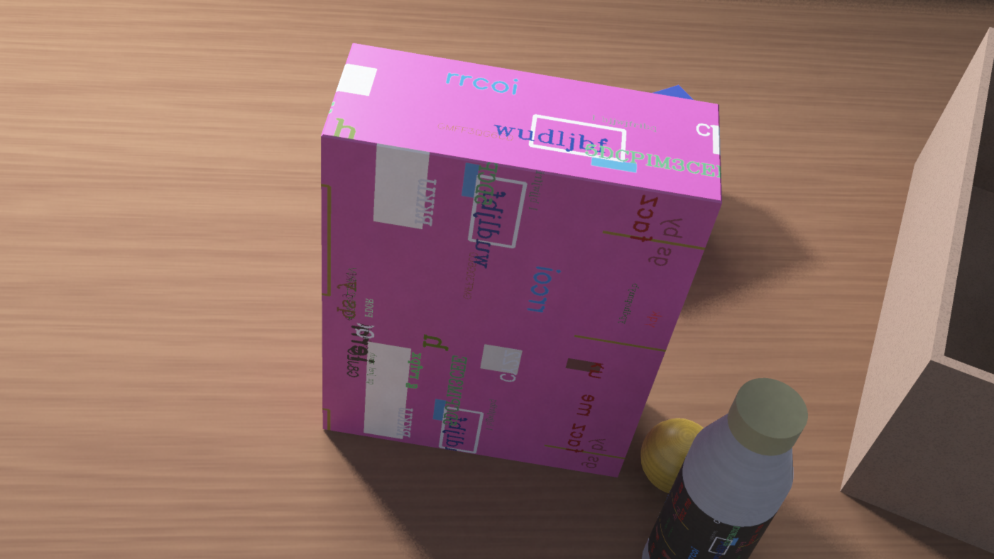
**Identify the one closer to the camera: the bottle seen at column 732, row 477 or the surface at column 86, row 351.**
bottle seen at column 732, row 477

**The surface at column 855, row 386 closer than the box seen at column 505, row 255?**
no

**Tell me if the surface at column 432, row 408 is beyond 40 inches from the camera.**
no

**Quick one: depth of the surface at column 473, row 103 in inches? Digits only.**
17.8

